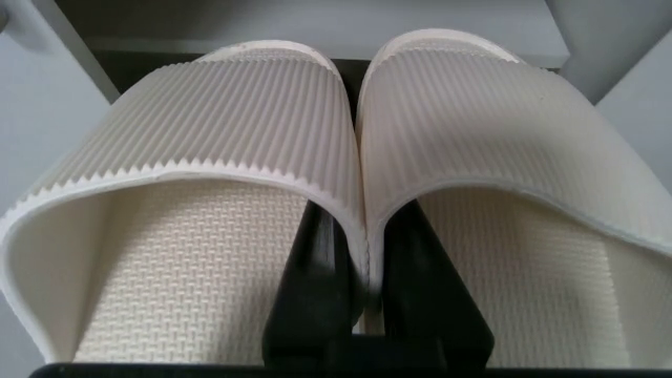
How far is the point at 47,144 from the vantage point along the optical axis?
9.43 inches

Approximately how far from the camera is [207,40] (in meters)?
0.247

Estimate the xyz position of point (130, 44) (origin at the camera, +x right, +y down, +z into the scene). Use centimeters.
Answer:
(-14.7, -10.2, 25.1)

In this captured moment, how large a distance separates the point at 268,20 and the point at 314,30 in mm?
36

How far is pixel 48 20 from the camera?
160mm

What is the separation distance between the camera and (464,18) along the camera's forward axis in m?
0.243

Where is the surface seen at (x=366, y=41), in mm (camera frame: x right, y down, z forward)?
(23, -97, 233)

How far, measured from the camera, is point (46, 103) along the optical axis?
20.4 centimetres

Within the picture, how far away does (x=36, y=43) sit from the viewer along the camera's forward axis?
16.9 cm

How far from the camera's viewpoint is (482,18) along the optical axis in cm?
24.6

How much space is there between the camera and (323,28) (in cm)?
23.5

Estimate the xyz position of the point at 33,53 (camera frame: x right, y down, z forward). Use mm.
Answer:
(-150, -66, 174)

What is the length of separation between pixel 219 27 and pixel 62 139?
0.133 meters

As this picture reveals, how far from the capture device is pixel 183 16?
25.9 centimetres
